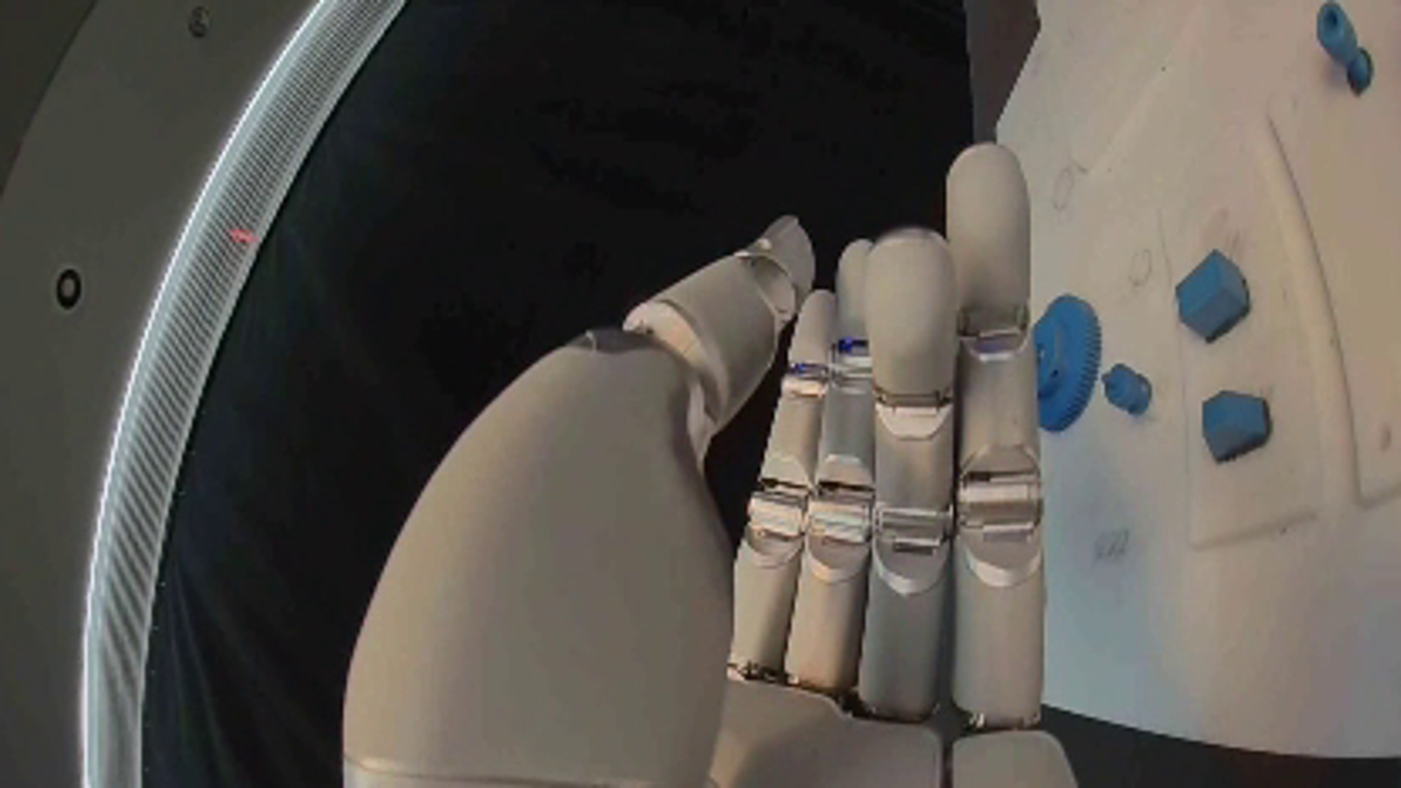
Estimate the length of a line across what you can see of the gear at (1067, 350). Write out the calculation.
True size ≈ 5.4 cm
Edges: (1067, 298), (1067, 425)
Size in the image = 425 - 298 = 127 px
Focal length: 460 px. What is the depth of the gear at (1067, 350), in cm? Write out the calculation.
Distance = focal length · true size / size in the image = 460 · 5.4 / 127 = 19.6 cm
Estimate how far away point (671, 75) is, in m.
0.775
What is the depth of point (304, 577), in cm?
67.6
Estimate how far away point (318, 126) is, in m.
1.073
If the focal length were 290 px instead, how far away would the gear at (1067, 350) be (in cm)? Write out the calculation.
Distance = focal length · true size / size in the image = 290 · 5.4 / 127 = 12.3 cm
